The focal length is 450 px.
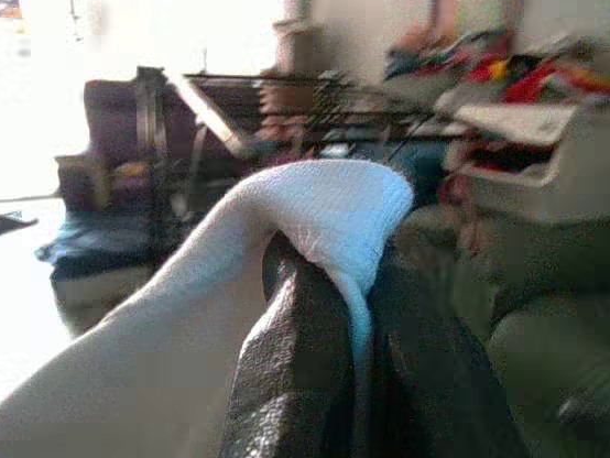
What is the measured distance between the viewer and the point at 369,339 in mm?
65

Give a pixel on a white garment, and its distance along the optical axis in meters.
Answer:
[313,213], 0.076 meters

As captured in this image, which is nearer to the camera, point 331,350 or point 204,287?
point 331,350

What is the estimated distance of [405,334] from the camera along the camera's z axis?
6.0 cm

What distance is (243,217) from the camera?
97mm

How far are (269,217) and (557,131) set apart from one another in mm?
1094

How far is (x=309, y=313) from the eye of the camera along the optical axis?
6.3cm

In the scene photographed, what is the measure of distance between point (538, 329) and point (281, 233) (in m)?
1.005

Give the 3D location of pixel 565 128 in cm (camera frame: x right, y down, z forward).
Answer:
(59.5, -22.9, 99.7)

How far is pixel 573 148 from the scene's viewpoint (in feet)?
3.401

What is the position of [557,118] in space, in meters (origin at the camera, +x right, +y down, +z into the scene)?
(0.581, -0.254, 1.006)

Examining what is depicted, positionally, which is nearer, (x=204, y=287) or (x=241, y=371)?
(x=241, y=371)

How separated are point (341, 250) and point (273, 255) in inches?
0.61

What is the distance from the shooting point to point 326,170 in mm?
87

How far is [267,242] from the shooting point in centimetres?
9.1

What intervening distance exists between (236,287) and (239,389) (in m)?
0.042

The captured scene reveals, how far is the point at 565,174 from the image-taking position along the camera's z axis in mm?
1062
